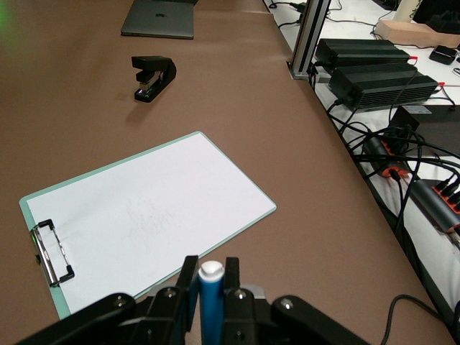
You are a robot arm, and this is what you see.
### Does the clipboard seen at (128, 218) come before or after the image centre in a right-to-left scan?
After

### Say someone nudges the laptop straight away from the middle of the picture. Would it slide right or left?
Left

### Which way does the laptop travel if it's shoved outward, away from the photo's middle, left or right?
Left

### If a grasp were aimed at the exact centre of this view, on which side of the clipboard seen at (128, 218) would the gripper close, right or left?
Right

